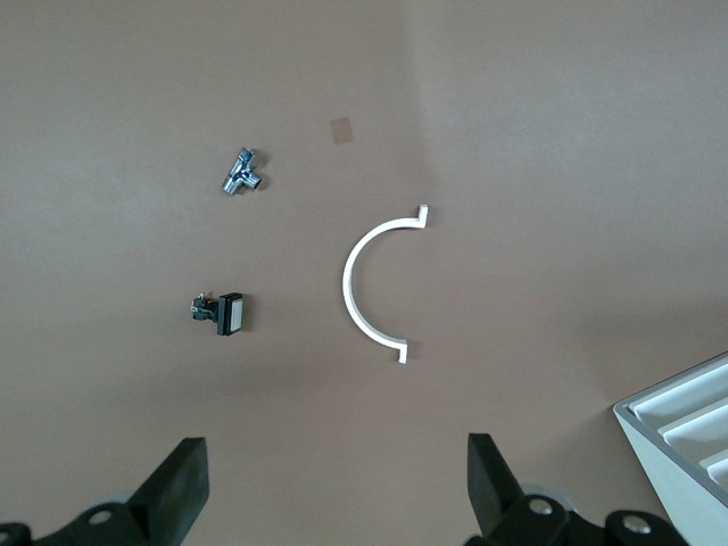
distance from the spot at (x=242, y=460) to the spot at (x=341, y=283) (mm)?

about 285 mm

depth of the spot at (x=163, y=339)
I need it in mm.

about 588 mm

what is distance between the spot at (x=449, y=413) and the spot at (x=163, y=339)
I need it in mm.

about 395 mm

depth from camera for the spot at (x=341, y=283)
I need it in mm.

about 565 mm

